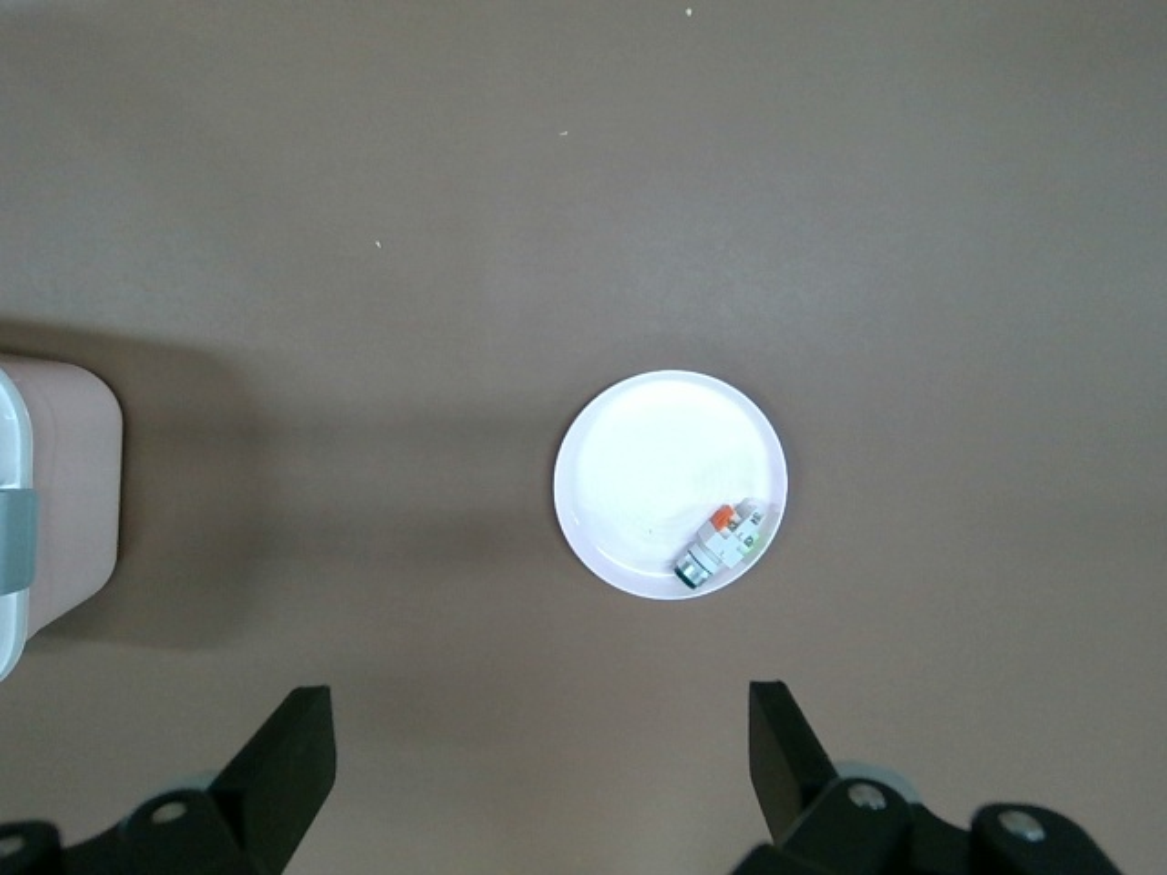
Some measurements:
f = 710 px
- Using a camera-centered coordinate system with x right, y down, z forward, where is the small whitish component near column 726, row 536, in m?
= (0.107, 0.074, 0.545)
